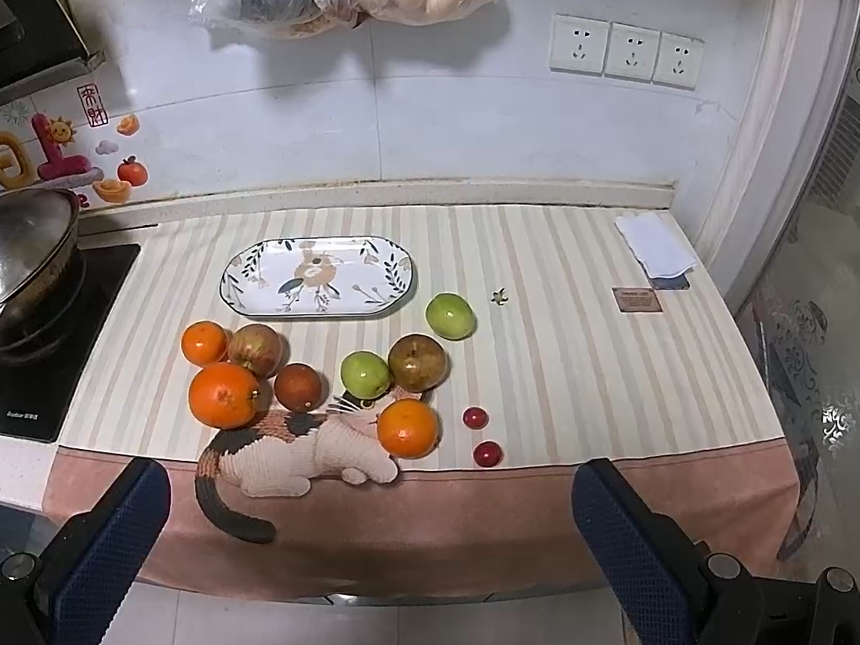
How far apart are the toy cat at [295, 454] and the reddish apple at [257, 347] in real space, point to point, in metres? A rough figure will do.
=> Roughly 0.14 metres.
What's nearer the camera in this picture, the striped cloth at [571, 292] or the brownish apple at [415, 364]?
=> The brownish apple.
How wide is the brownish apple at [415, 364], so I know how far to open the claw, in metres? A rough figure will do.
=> Roughly 0.07 metres.
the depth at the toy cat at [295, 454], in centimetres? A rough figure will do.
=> Roughly 53 centimetres.
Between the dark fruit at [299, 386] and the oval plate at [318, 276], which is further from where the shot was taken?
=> The oval plate.
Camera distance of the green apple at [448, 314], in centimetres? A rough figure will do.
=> Roughly 60 centimetres.
